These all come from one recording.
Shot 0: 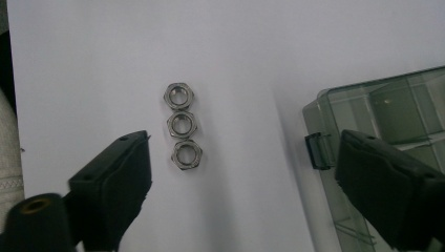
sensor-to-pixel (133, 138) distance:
0.084 m
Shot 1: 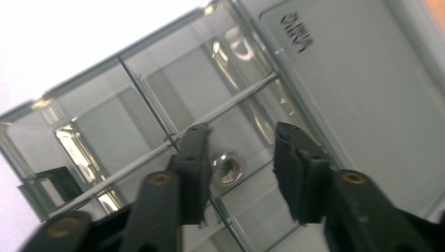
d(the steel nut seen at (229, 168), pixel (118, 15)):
0.126 m
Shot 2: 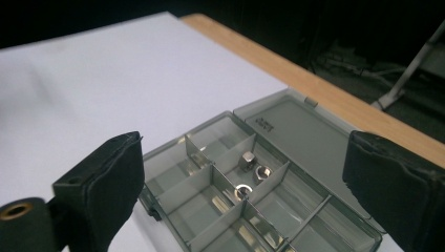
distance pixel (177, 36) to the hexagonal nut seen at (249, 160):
0.360 m
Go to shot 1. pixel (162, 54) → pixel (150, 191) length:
0.113 m
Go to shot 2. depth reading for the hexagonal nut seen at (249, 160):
0.262 m
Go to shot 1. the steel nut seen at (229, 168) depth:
0.154 m
